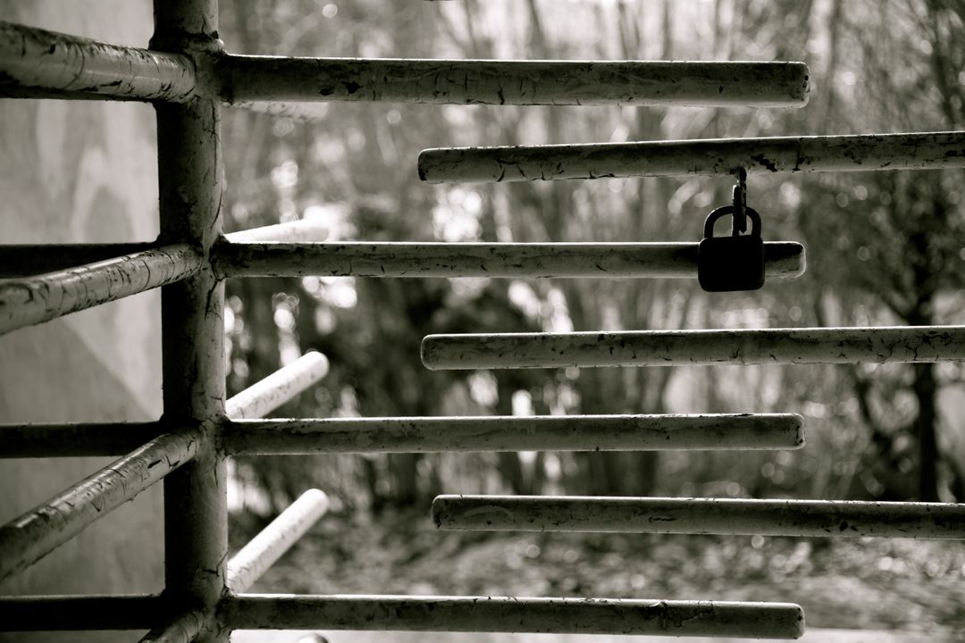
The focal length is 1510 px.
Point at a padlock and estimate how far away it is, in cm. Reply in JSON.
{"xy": [731, 255], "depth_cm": 128.5}
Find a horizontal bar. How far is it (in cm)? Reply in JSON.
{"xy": [482, 260], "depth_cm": 128.8}
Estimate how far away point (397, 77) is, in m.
1.26
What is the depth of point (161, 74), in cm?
118.8
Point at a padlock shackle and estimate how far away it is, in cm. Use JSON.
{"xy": [733, 229], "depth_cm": 131.0}
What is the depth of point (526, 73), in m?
1.25
